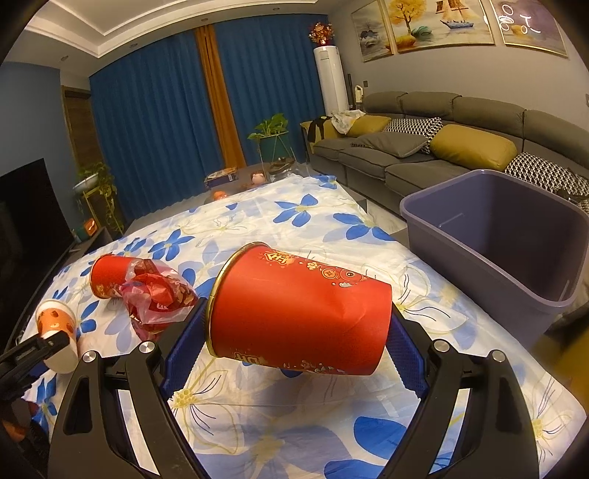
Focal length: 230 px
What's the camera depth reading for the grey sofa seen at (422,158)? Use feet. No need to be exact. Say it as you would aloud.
five feet
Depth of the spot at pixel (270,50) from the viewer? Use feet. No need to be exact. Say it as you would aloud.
eight feet
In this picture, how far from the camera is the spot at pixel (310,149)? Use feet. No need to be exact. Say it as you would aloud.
eight feet
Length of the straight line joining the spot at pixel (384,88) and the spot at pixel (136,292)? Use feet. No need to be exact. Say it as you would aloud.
ten feet
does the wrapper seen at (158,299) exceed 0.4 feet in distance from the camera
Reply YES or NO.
YES
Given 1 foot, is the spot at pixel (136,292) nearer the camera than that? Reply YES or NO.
YES
